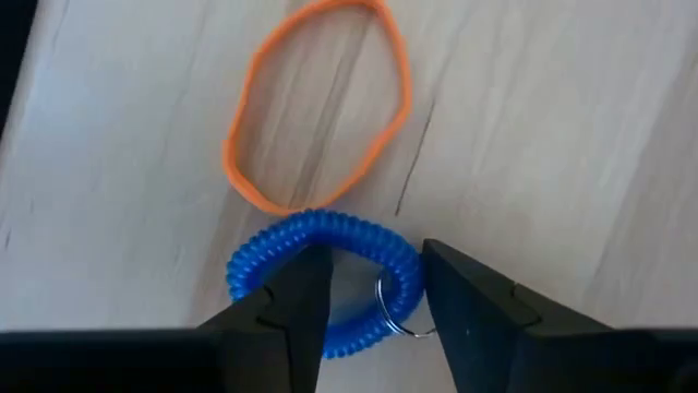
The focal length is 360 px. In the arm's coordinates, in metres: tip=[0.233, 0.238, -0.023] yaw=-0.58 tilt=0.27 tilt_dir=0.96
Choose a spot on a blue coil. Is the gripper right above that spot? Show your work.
Blue coil: at (313, 227)
Going straight down, the gripper lands at: (382, 255)
Error right in the image ≈ -0.020 m
Error up in the image ≈ 0.012 m
Image right, in the arm's axes = (cos(yaw), sin(yaw)) = (cos(-0.58), sin(-0.58)) = (0.836, -0.548)
Image up, in the arm's axes = (-sin(yaw), cos(yaw)) = (0.548, 0.836)
Move = error right · image right + error up · image up = -0.020 · (0.836, -0.548) + 0.012 · (0.548, 0.836) = (-0.010, 0.021) m
Target = tip + move = (0.233, 0.238) + (-0.010, 0.021) = (0.223, 0.259) m
Length of the move = √((-0.010)² + 0.021²) = 0.023 m
Lined up (within 0.02 m)? 0.023 ≥ 0.02, so no
